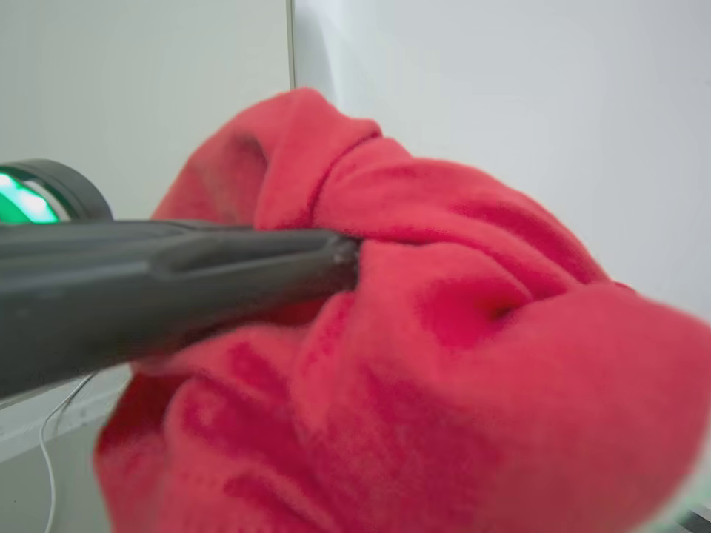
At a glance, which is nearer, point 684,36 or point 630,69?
point 684,36

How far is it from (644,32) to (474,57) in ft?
0.816

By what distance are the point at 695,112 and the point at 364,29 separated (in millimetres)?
621

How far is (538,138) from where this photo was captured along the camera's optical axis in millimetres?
561

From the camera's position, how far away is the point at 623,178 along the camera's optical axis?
48.0 cm

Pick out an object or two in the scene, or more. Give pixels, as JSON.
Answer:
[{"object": "clothing", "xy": [459, 355]}]

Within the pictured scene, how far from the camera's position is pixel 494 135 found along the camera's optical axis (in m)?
0.620

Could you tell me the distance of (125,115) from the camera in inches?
22.93

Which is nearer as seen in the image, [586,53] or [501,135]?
[586,53]

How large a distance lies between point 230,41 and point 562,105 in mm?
534

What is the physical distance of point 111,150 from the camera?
0.590m

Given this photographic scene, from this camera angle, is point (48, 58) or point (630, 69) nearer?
point (630, 69)

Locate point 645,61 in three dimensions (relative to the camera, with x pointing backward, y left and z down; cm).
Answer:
(-42.8, -35.2, -25.1)

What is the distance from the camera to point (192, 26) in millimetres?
596

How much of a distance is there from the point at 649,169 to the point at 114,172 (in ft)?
2.542

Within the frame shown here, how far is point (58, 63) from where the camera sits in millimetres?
519

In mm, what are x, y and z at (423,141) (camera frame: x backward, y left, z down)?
(-746, -135, -252)

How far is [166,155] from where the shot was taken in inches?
24.72
